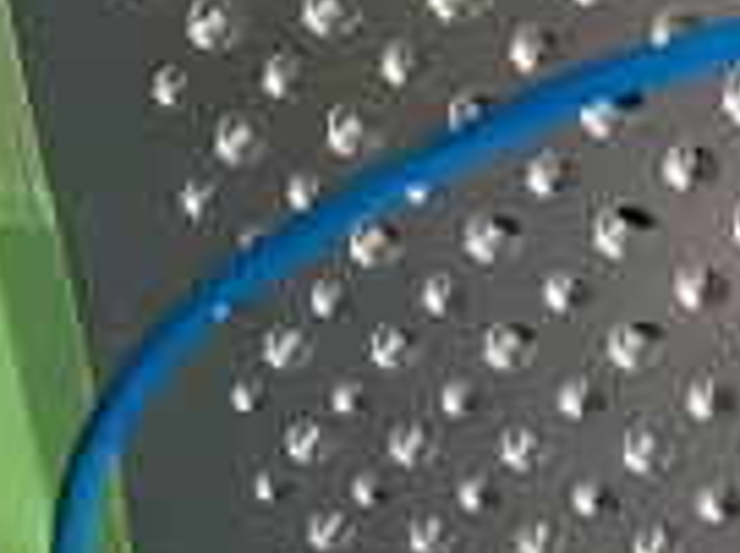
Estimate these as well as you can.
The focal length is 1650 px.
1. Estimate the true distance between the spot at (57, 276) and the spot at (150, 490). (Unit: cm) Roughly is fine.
5cm
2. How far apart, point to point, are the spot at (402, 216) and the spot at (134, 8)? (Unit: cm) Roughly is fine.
6cm
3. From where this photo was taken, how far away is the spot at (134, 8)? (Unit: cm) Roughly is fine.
27cm
